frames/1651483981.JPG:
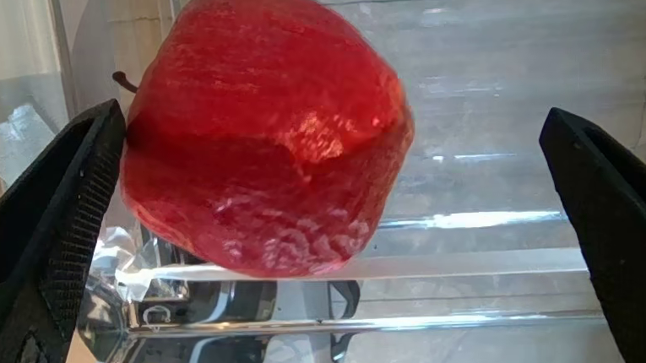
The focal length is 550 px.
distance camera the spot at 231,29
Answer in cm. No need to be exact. 12 centimeters
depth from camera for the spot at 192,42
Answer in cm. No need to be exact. 12 centimeters
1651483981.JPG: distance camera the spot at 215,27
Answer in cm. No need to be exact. 12 centimeters
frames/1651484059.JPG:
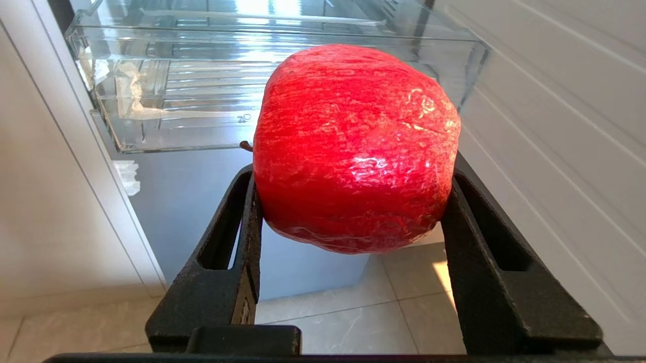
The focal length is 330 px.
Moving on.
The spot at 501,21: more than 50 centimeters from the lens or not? no
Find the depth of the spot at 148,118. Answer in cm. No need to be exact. 37 centimeters
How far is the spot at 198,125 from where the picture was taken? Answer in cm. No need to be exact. 39 centimeters
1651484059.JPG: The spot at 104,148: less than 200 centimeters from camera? yes
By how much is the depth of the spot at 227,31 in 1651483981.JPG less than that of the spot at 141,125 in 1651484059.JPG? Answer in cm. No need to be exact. 26 centimeters
